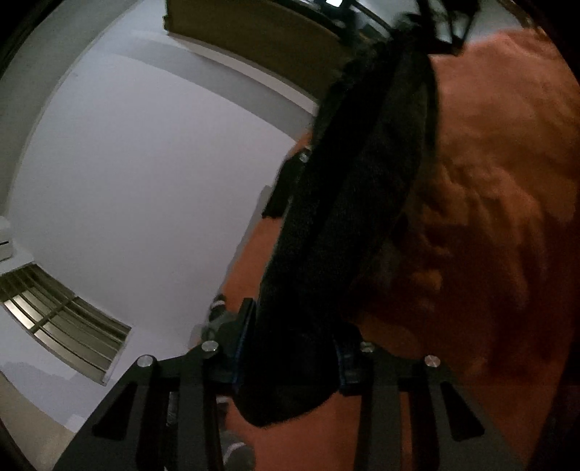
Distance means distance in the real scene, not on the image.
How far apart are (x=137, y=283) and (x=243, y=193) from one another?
2.694ft

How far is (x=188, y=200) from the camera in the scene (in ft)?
3.704

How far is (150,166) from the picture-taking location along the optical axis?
101.8 cm

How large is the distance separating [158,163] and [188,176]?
202mm

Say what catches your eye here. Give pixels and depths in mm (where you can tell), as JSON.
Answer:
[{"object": "orange blanket", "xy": [489, 217]}, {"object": "dark corduroy garment", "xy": [355, 202]}, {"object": "white wall", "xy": [127, 180], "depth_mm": 972}]

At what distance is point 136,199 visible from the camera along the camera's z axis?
101.1cm

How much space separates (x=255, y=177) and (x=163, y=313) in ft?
3.223

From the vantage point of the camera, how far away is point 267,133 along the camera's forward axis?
4.084 feet

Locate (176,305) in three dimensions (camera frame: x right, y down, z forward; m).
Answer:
(-0.658, 0.364, 1.168)

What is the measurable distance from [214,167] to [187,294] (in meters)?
0.745

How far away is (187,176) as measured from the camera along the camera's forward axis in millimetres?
1109

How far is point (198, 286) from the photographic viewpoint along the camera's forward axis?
120.4cm

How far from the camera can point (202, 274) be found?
120.6 centimetres

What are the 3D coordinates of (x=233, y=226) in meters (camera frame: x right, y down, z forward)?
(-0.308, -0.096, 1.242)

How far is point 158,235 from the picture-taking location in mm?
1086
